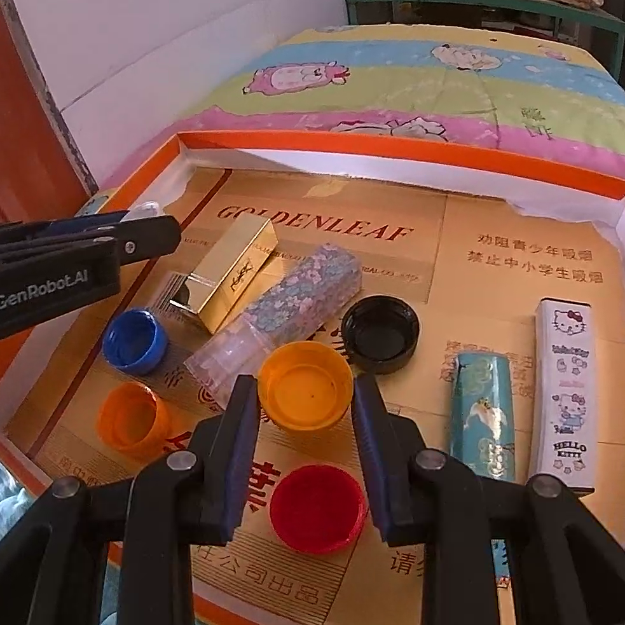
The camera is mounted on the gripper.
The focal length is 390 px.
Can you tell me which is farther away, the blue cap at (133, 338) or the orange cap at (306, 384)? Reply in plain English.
Farther: the blue cap

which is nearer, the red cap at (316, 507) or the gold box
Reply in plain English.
The red cap.

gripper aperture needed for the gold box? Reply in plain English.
Around 2.4 cm across.

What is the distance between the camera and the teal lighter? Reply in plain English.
It's about 12.3 cm away.

